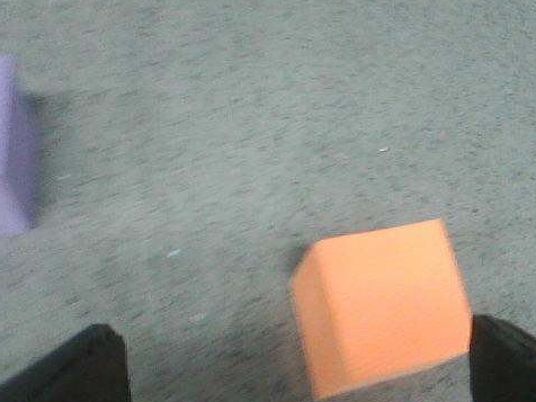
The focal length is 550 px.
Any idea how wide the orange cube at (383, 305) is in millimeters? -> 83
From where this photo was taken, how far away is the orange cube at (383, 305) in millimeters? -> 226
